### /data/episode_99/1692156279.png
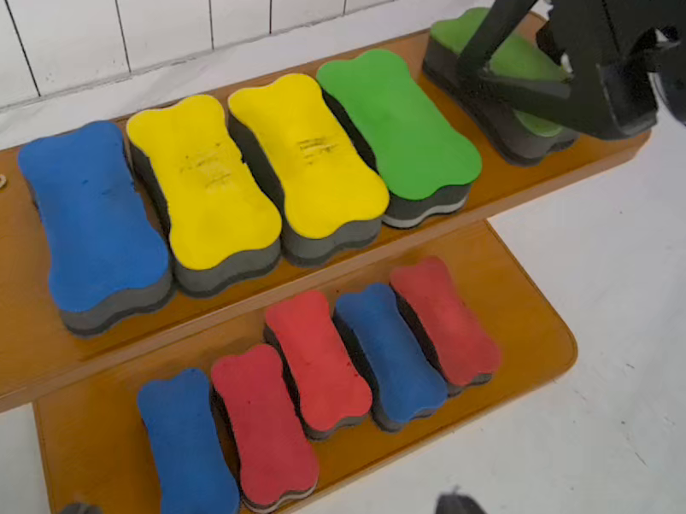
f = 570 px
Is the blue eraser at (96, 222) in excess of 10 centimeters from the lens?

Yes.

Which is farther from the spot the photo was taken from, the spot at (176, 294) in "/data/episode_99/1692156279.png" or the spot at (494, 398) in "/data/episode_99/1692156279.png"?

I think the spot at (494, 398) in "/data/episode_99/1692156279.png".

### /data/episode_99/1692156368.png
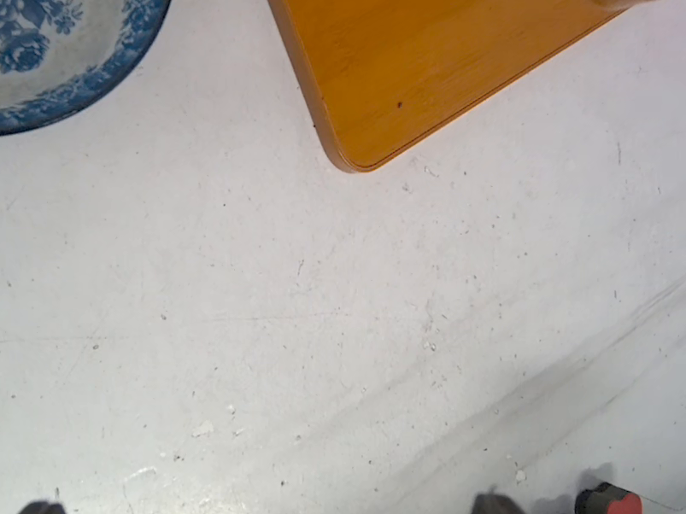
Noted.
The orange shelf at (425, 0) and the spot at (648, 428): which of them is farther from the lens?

It's the spot at (648, 428).

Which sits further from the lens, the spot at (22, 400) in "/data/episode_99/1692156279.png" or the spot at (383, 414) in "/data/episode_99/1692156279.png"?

The spot at (383, 414) in "/data/episode_99/1692156279.png" lies farther out.

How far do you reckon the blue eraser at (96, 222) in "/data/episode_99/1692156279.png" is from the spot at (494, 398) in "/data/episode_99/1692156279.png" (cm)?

It's about 24 centimeters.

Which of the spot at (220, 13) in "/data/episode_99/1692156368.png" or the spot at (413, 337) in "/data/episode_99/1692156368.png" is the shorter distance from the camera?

The closer one is the spot at (220, 13) in "/data/episode_99/1692156368.png".

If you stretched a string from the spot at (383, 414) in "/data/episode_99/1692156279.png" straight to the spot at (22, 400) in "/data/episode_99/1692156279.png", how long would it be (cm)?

About 18 centimeters apart.

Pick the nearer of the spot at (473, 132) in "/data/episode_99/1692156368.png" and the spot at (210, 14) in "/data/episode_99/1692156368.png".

The spot at (210, 14) in "/data/episode_99/1692156368.png" sits closer.

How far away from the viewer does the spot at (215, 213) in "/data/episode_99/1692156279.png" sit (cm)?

Approximately 19 centimeters.

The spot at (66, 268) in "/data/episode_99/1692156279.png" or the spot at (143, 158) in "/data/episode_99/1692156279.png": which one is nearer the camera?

Pretty sure it's the spot at (66, 268) in "/data/episode_99/1692156279.png".

